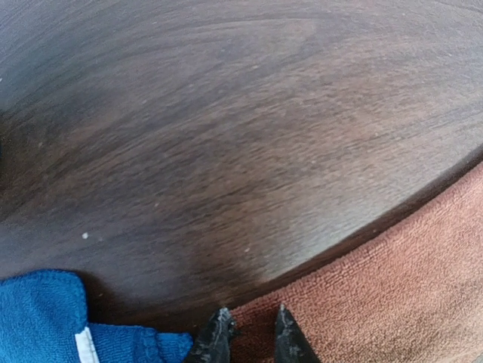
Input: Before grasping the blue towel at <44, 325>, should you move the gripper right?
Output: No
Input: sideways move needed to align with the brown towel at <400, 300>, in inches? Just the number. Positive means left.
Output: -2.6
